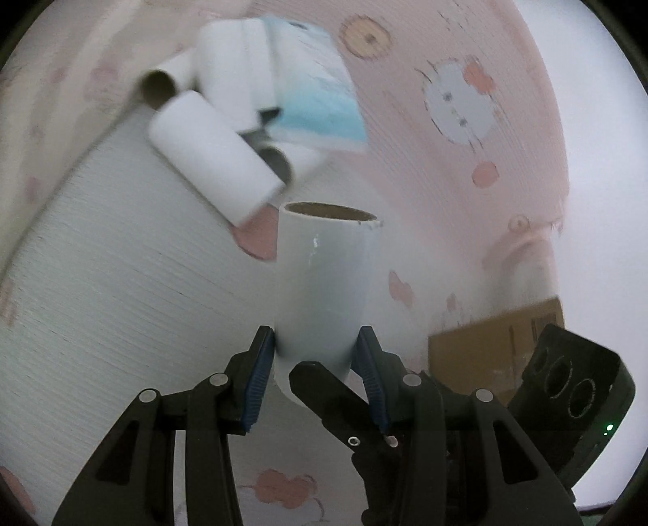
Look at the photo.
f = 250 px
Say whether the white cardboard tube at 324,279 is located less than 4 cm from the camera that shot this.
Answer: nope
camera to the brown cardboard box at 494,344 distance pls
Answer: around 23.0 cm
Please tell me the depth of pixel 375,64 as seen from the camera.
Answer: around 24.4 cm
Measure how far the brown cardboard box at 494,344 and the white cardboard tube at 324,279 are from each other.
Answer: around 25.9 cm
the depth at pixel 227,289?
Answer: around 16.0 cm
